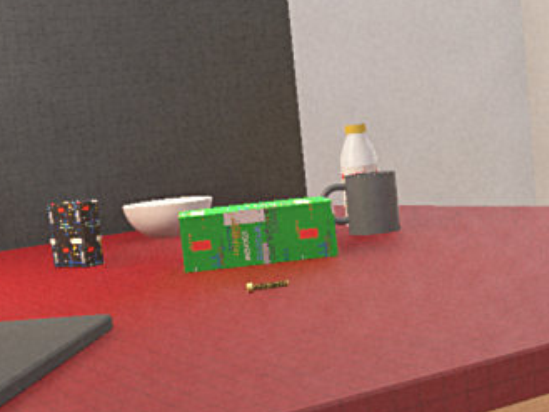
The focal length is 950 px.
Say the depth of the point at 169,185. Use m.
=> 1.74 m
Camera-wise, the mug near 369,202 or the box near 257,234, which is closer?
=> The box
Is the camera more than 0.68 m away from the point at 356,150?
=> Yes
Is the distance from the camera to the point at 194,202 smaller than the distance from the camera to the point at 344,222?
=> No
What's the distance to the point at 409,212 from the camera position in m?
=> 1.49 m
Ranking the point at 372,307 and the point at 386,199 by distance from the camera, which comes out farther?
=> The point at 386,199
